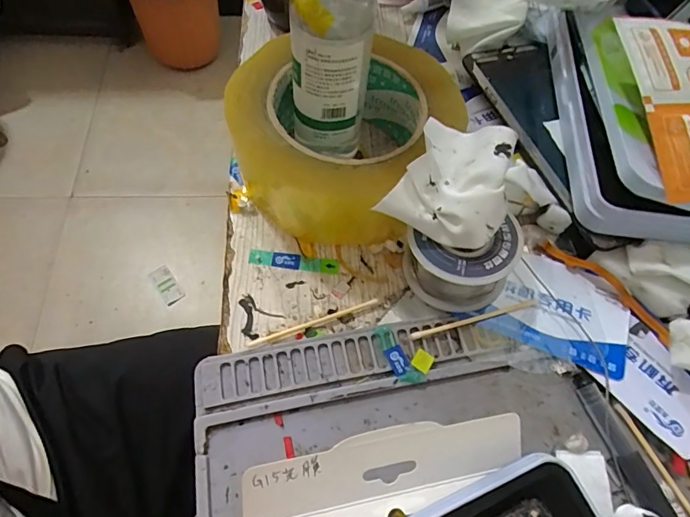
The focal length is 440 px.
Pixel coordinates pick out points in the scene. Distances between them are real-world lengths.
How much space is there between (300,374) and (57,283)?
3.292 ft

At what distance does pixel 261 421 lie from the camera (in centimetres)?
19.4

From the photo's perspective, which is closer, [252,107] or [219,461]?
[219,461]

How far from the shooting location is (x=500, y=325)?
220mm

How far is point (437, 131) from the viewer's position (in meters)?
0.222

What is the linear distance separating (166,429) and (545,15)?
18.27 inches

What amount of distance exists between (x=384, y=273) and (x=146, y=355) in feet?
0.942

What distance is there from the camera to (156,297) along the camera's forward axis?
0.991 metres

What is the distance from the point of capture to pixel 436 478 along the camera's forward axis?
7.30 inches

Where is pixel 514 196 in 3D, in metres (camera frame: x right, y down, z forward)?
(0.094, -0.034, 0.244)

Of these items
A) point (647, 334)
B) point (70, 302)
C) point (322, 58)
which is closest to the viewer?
point (322, 58)

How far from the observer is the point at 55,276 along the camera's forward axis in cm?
100.4

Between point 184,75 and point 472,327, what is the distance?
1.347m

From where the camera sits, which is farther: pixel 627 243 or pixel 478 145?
pixel 627 243

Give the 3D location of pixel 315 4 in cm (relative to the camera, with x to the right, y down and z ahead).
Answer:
(-1.2, -10.4, 18.0)

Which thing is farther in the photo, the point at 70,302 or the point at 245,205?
the point at 70,302

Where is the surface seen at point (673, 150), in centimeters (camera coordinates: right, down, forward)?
(15.5, -5.1, 20.8)

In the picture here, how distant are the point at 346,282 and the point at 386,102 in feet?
0.375

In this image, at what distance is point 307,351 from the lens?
20.9 centimetres

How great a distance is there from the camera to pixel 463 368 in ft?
0.686

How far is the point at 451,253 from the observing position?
20.6cm

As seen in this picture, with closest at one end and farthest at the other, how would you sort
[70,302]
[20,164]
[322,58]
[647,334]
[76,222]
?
[322,58] < [647,334] < [70,302] < [76,222] < [20,164]

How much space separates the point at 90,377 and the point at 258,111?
299mm
